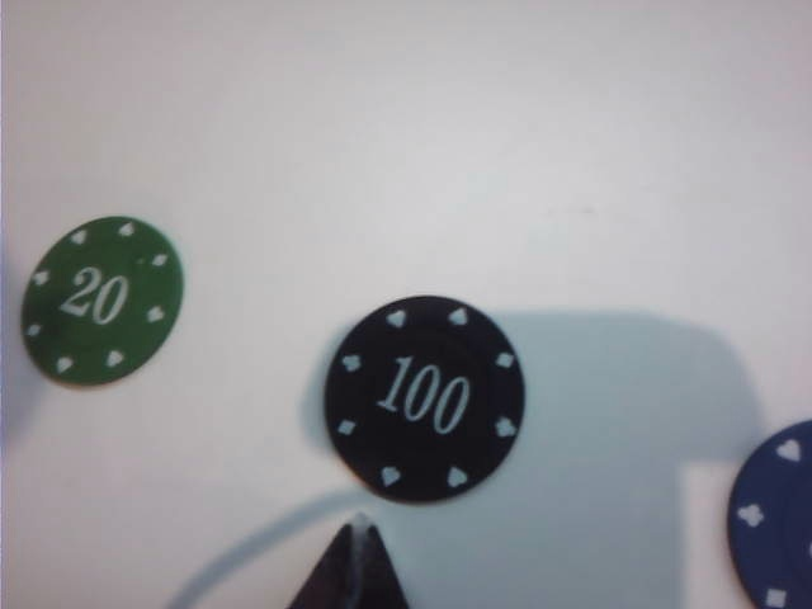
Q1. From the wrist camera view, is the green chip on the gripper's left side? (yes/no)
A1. Yes.

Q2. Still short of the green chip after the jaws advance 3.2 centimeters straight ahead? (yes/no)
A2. Yes.

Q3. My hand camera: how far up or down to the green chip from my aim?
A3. Up 1.6 centimeters.

